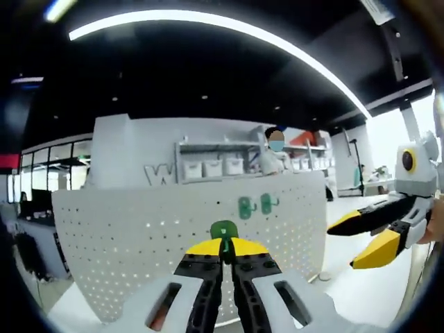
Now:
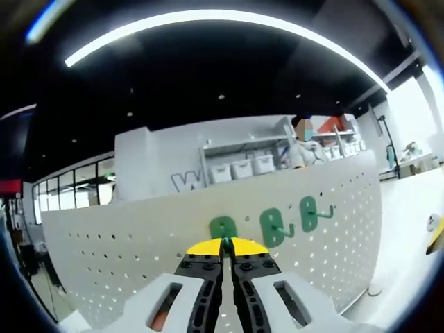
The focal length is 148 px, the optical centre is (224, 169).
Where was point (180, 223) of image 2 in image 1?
[196, 198]
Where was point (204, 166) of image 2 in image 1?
[178, 161]
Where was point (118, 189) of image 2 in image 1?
[92, 173]
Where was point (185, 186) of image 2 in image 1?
[156, 178]
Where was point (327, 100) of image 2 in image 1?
[305, 116]
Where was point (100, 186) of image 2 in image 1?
[73, 168]
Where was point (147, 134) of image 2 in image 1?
[127, 122]
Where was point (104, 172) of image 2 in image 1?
[78, 153]
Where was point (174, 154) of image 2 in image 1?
[150, 145]
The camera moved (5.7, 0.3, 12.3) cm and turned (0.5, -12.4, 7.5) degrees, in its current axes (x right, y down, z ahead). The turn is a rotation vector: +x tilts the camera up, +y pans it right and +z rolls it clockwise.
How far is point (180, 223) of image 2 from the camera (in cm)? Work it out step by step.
Match in image 1: (196, 198)
Lens distortion: small
Corrected for the turn = (196, 198) rotated by (-0.5, 12.4, -7.5) degrees = (232, 200)
Disparity in x = 232 - 180 = 52 px
Pixels from centre = 232 - 224 = 8 px
Depth = (focal length * move right - pixels from centre * move ahead) / disparity = (148 * 5.7 - 8 * 12.3) / 52 = (843.6 - 98.4) / 52 = 745.2 / 52 = 14.3 cm
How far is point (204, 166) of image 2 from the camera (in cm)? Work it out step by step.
Match in image 1: (178, 161)
Lens distortion: small
Corrected for the turn = (178, 161) rotated by (-0.5, 12.4, -7.5) degrees = (211, 166)
Disparity in x = 211 - 204 = 7 px, too small to triangulate
Depth by eye ≈ 201.7 cm
